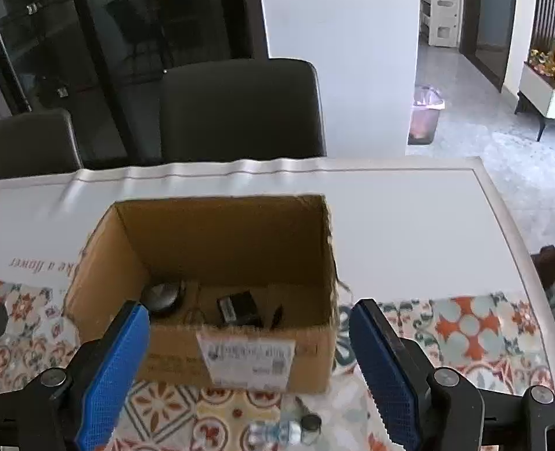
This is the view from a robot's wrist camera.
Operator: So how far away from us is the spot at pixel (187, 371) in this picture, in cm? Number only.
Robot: 30.9
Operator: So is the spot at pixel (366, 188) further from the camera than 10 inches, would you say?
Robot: yes
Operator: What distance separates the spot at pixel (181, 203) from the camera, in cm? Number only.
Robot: 34.7
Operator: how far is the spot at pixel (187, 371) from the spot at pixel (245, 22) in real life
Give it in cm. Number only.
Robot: 128.4
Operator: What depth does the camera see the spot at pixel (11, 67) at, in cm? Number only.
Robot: 135.3
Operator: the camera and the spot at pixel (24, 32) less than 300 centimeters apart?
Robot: yes
